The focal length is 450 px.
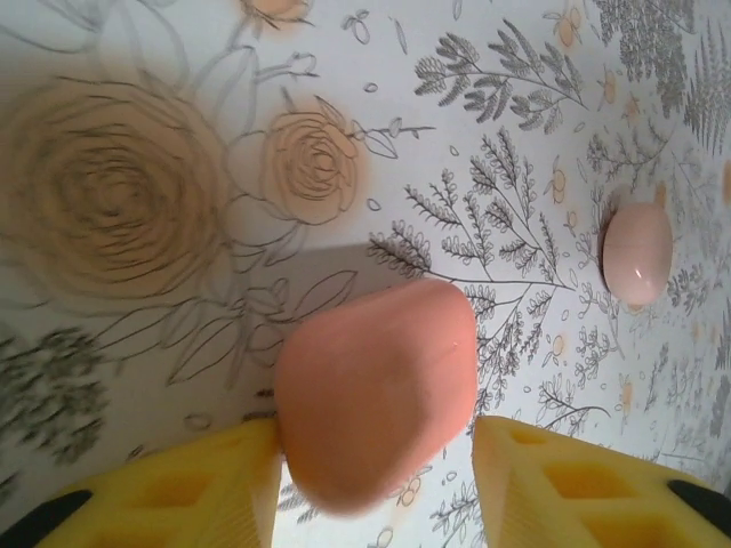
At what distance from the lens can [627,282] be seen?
0.207m

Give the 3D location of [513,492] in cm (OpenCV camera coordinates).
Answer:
(2.2, 3.4, 6.8)

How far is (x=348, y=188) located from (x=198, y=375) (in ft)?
0.183

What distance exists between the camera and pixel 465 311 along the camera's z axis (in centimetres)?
11.0

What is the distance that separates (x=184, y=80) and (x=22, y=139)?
2.9 centimetres

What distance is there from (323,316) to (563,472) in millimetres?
50

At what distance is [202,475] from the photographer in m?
0.065

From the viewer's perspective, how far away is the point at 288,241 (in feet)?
0.332

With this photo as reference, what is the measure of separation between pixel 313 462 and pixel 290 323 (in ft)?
0.104

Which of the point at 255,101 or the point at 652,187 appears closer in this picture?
the point at 255,101

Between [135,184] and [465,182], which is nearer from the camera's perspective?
[135,184]

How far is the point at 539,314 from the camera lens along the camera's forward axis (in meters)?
0.179

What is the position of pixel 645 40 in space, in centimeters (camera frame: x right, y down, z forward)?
(14.9, -12.6, 23.7)

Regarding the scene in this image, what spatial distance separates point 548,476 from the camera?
0.068m

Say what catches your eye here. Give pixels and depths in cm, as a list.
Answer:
- floral cloth [514,113]: 15.8 cm

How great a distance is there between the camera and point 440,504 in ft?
0.471

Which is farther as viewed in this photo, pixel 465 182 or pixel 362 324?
pixel 465 182

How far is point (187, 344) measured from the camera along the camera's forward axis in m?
0.088
